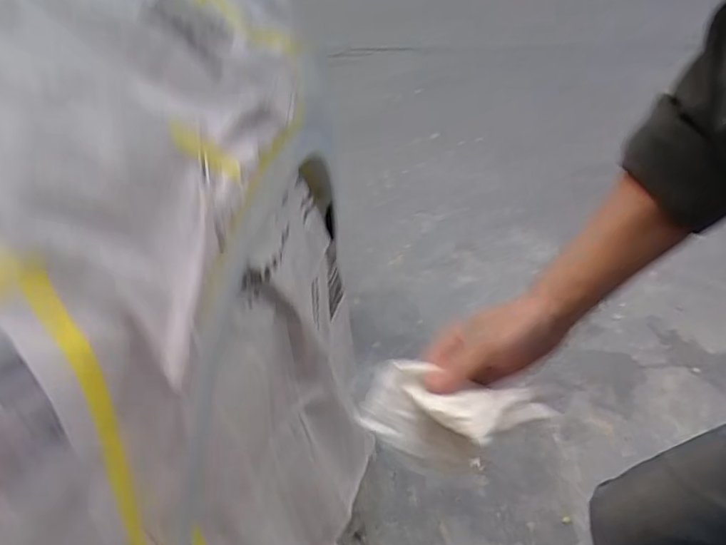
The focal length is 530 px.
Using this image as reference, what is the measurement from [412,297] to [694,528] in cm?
98.8

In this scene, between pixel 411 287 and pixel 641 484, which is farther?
pixel 411 287

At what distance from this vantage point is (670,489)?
1.969 ft

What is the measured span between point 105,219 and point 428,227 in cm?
145.8

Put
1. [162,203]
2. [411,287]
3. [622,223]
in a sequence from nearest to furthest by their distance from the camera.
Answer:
[162,203] → [622,223] → [411,287]

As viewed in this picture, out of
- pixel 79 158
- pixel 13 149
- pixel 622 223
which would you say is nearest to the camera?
pixel 13 149

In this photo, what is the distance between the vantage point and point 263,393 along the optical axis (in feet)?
2.036

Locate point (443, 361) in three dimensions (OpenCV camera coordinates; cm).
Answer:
(6.5, 7.1, 42.7)

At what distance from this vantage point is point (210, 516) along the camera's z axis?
0.505 m

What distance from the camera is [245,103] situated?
512 millimetres

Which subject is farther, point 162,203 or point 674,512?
point 674,512

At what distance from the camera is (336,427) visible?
32.28 inches

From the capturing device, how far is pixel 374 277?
1.551 meters

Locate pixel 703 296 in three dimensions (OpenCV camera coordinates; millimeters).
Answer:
(883, 62, 1383)

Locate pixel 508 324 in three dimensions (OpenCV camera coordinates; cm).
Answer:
(11.6, 4.1, 42.6)

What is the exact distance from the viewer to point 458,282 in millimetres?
1553

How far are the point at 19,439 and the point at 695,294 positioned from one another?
1.528m

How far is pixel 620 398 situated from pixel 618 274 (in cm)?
88.8

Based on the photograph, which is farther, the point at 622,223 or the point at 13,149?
the point at 622,223

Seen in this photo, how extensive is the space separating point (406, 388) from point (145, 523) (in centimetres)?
20.1

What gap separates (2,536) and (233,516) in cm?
34.2

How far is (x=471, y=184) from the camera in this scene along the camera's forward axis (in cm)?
192.4

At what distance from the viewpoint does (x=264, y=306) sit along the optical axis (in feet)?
2.014
